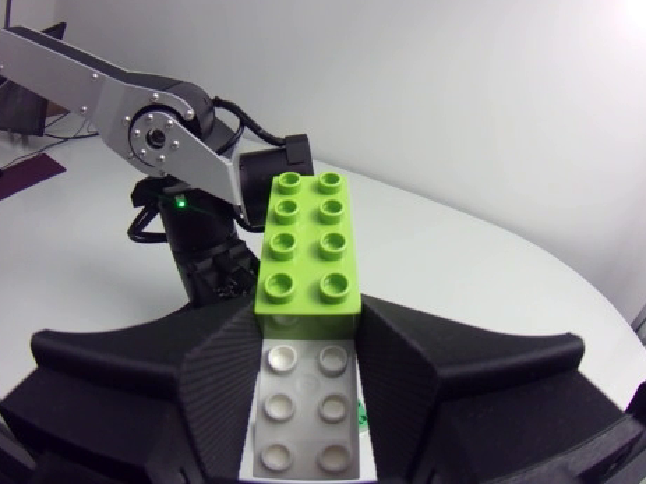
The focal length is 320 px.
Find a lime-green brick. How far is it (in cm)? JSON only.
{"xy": [307, 304], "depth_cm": 9.6}
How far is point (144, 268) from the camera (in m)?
0.412
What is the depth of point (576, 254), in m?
0.606
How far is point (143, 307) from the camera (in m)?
0.349
